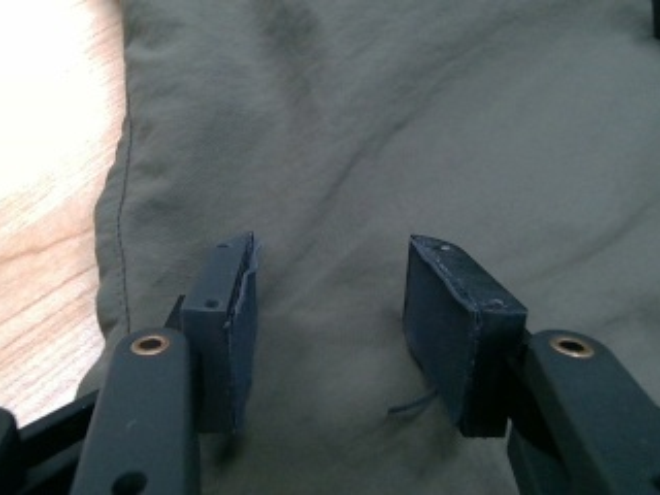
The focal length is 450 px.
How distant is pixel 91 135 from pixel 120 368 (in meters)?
0.09

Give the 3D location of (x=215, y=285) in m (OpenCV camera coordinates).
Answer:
(-0.020, 0.006, 0.075)

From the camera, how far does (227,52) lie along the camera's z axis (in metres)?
0.13

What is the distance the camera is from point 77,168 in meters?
0.12

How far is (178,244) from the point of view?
97 millimetres

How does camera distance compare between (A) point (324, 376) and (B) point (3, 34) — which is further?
(B) point (3, 34)

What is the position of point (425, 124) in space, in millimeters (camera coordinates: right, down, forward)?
(28, -36, 134)

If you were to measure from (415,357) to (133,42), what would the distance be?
126 mm

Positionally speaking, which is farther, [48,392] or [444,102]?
[444,102]

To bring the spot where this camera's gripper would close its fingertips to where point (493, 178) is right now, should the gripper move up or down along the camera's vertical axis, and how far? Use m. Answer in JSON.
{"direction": "up", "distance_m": 0.026}

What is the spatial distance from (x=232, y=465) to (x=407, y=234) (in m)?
0.06

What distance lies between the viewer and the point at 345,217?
10.9 cm

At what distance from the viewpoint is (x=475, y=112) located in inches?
5.60

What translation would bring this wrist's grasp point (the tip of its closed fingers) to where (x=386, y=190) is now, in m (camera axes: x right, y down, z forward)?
(0.014, -0.022, 0.003)

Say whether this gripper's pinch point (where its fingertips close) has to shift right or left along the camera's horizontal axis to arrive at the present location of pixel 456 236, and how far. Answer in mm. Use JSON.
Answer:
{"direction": "right", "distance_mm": 31}

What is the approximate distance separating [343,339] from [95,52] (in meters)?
0.13

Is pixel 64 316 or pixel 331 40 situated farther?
pixel 331 40

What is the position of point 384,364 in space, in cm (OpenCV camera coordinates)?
(1.1, 2.4, 9.3)

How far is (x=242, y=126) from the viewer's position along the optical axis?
116mm

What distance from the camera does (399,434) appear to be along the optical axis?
0.09 m

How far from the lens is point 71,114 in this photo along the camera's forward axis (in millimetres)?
129

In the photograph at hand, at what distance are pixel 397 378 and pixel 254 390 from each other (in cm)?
2.9

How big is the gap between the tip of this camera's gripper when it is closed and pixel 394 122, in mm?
49

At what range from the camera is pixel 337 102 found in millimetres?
126

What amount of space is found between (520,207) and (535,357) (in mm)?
63
